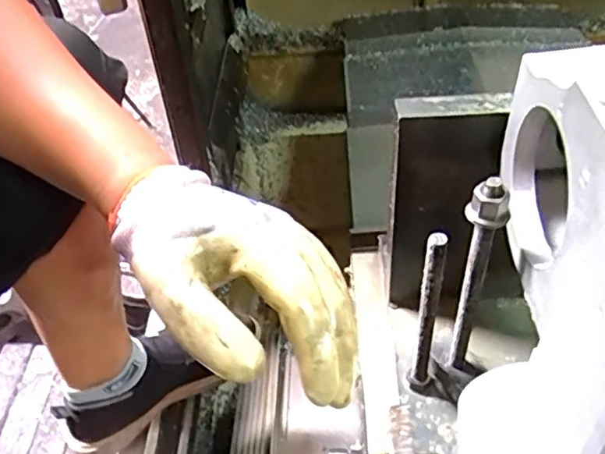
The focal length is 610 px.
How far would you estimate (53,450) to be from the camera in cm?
132.4

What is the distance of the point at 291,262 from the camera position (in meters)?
0.32

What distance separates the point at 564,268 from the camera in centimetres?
41.1

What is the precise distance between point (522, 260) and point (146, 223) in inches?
12.26

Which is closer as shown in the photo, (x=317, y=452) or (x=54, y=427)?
(x=317, y=452)

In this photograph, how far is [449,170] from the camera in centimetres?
57.1

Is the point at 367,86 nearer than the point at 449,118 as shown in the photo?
No

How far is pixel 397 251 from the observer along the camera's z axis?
0.66 m

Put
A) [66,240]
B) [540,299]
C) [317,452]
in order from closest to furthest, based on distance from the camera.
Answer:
[540,299] → [66,240] → [317,452]

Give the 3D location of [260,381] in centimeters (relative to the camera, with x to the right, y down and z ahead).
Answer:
(-7.2, 25.9, 102.9)

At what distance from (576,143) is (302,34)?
1335 mm

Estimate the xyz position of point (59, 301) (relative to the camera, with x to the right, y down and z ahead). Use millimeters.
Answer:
(-234, 72, 583)

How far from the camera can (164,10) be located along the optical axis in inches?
30.91

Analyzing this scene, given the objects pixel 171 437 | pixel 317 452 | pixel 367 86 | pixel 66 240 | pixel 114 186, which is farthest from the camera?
pixel 367 86

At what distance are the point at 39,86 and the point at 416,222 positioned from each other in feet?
1.25

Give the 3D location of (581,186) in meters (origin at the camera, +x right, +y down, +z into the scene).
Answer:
(0.170, -0.024, 0.379)

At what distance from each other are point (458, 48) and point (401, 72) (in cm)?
14.2

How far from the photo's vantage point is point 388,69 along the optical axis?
1.30 m

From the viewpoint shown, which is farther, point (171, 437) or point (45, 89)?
point (171, 437)

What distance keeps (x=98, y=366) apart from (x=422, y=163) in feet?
1.36

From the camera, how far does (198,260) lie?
1.055 ft

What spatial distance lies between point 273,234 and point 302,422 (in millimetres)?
718

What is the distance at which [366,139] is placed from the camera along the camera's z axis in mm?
1152
